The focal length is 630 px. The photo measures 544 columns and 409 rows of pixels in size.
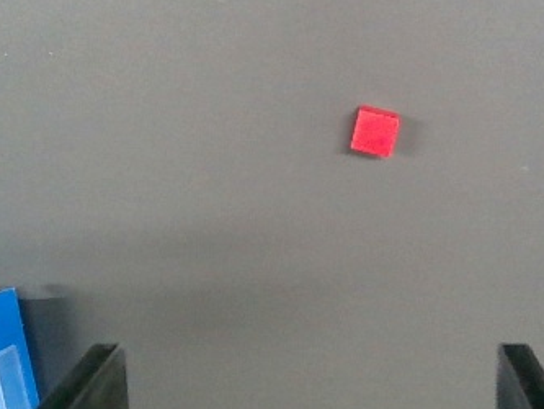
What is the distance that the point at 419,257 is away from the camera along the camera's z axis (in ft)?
1.99

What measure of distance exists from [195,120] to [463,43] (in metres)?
0.26

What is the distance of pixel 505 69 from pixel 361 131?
0.14m

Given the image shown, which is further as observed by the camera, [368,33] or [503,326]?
[503,326]

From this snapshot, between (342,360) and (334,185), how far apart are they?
7.10 inches

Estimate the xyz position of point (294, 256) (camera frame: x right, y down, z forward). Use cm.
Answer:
(2.3, 4.9, 62.2)

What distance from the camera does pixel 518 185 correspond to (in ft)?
1.89

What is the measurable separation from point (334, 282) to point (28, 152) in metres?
0.32

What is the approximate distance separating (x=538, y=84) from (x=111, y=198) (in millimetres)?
416

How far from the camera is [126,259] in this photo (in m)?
0.64

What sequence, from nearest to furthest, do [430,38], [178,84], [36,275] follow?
[430,38] < [178,84] < [36,275]

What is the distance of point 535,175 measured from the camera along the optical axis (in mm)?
571

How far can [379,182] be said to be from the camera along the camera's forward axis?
1.941 feet

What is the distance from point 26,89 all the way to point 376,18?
1.092 feet

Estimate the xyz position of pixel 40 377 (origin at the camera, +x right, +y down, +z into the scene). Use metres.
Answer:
(-0.234, 0.173, 0.689)

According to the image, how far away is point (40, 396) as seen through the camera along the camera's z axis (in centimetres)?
69.3

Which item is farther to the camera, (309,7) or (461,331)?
(461,331)

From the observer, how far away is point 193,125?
23.58 inches

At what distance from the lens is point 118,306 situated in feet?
2.16

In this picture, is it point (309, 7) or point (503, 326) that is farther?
point (503, 326)

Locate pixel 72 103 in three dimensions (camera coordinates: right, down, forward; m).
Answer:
(-0.186, -0.095, 0.609)

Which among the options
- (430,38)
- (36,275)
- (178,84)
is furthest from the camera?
(36,275)

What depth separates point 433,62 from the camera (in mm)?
556
